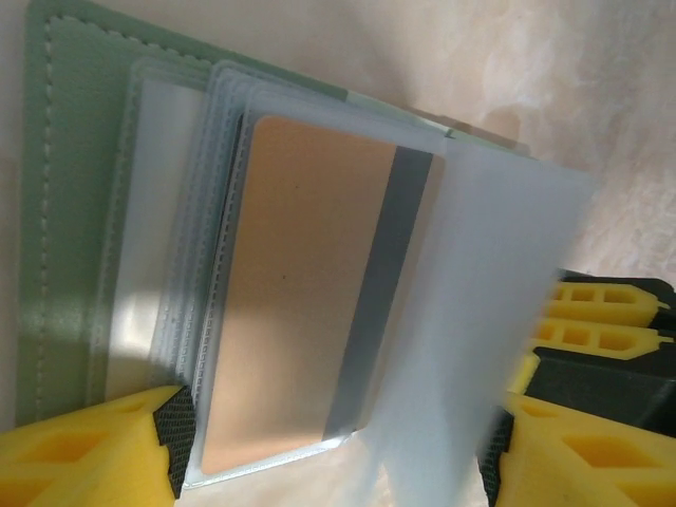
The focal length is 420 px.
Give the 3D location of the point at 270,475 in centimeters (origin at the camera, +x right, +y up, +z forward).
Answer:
(-1.9, -7.0, 13.2)

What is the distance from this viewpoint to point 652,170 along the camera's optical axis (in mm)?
261

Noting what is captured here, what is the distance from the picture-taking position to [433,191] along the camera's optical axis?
117 millimetres

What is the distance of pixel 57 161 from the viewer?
0.07m

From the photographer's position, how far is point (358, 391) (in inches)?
5.12

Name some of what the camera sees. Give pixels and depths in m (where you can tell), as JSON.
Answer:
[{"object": "tan-gold card", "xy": [301, 306], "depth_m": 0.103}, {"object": "frosted leaf", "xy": [496, 317]}]

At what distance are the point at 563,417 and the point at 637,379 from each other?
0.06 metres

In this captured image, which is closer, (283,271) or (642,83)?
(283,271)

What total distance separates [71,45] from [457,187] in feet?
0.30

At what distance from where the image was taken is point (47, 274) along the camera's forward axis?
2.91 inches

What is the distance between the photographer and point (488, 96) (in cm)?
13.4

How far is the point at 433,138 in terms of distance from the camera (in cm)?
11.5

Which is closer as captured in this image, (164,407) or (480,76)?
(164,407)

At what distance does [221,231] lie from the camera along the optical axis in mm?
85

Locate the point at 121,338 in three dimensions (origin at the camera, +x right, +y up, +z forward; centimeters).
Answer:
(-4.3, -1.7, 8.6)

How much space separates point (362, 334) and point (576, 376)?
0.07 m

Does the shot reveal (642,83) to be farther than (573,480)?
Yes
